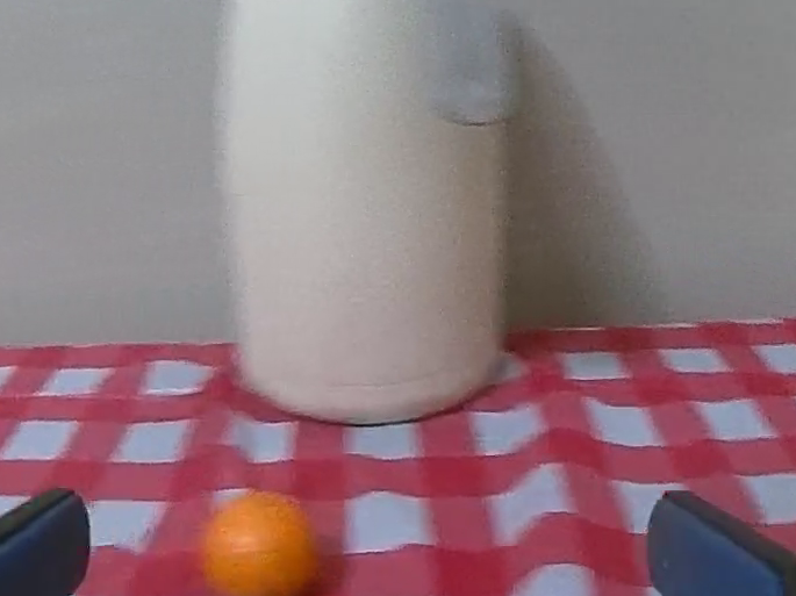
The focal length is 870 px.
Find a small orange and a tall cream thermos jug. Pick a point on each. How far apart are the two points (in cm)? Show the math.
Small orange: at (260, 557), depth ≈ 26.1 cm
Tall cream thermos jug: at (364, 84), depth ≈ 33.0 cm
Gap across the image ≈ 16.6 cm
Depth gap = 33.0 − 26.1 = 6.9 cm
Distance = √(gap across the image² + depth gap²) = √(16.6² + 6.9²) = 18.0 cm
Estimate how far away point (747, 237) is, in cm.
49.1
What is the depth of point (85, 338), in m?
0.53
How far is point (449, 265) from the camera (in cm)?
36.7
